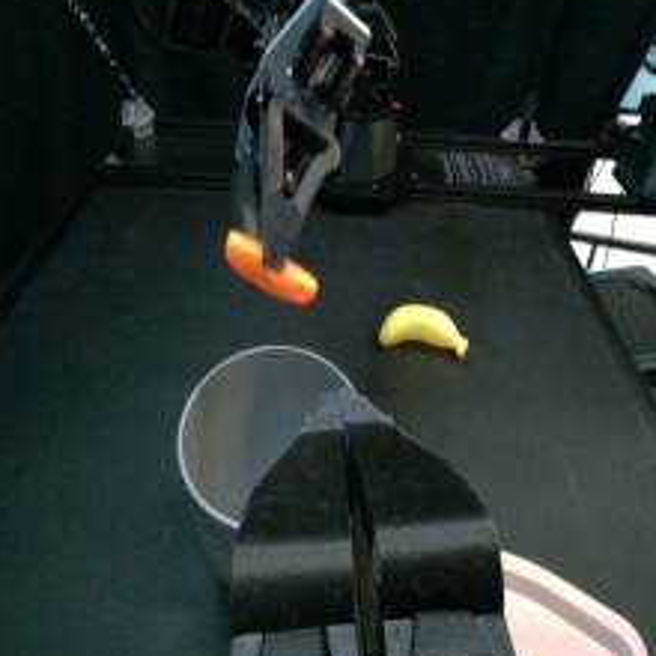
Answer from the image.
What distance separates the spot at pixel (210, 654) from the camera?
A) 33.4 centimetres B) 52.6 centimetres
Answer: A)
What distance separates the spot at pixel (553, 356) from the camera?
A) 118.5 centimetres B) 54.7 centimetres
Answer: B)
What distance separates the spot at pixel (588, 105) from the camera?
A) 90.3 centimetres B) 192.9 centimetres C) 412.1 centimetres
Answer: A)
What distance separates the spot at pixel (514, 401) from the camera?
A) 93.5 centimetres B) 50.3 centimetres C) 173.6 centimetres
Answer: B)
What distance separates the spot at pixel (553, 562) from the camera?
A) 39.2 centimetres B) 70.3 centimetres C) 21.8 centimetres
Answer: A)
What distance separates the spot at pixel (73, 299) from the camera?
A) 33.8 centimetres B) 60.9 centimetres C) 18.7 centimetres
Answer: B)
